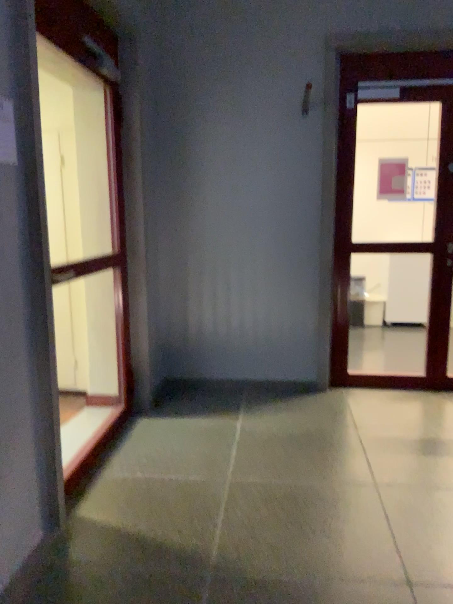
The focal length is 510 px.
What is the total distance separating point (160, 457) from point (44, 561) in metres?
0.90

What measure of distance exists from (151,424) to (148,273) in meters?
1.18

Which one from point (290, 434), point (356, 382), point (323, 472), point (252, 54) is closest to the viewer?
point (323, 472)

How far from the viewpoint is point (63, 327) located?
142 inches

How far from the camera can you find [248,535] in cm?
208

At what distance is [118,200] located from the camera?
3193 mm

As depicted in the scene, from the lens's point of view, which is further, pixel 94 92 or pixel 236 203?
pixel 236 203

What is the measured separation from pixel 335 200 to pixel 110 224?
62.8 inches

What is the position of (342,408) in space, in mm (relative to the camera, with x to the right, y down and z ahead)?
(784, 759, 3400)

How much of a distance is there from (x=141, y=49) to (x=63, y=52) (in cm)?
129

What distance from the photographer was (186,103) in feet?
11.8

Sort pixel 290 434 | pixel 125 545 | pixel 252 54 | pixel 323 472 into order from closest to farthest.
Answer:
pixel 125 545 → pixel 323 472 → pixel 290 434 → pixel 252 54

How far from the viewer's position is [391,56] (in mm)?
3443

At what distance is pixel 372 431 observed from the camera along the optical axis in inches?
119

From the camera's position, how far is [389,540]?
2.04 m

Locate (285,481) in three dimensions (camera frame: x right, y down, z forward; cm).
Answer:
(30, 92, 249)

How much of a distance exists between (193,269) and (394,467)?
1.94 m

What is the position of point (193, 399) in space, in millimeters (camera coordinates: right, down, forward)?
(-228, 735, 3594)

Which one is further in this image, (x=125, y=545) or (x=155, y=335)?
(x=155, y=335)

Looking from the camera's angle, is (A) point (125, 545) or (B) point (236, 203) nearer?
(A) point (125, 545)

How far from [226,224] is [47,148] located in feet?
4.41

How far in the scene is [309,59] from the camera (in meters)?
3.44

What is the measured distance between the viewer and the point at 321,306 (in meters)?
3.72
